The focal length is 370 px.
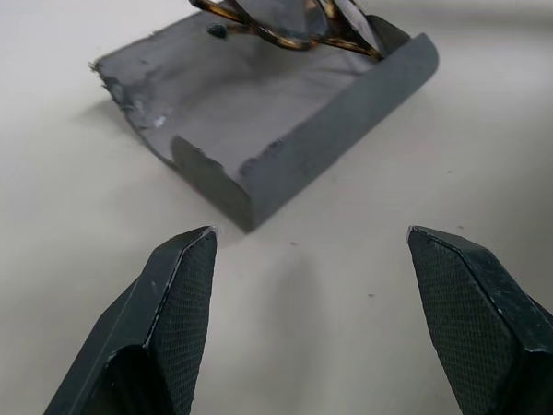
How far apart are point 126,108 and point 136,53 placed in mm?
35

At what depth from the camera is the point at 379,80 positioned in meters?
0.186

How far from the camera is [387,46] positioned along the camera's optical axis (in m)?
0.218

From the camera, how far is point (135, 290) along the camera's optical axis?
0.068 metres

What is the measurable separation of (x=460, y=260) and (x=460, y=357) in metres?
0.020

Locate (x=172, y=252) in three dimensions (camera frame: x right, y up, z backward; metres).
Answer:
(-0.022, -0.010, -0.078)

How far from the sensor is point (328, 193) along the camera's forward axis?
183 millimetres

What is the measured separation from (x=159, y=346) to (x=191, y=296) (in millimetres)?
17

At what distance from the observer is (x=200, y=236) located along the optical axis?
0.091 metres

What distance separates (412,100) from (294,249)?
0.423ft

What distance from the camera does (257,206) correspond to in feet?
0.501

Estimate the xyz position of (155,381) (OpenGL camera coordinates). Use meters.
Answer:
(-0.020, -0.029, -0.061)

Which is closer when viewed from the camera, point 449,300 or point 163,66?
point 449,300

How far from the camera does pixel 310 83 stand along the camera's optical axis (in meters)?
0.209

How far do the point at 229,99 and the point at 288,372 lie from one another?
145 millimetres

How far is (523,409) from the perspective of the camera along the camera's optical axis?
6.0 centimetres

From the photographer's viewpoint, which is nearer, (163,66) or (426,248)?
(426,248)

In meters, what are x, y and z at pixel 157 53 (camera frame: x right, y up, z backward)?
(-0.069, 0.089, -0.209)

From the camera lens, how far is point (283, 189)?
0.161 m
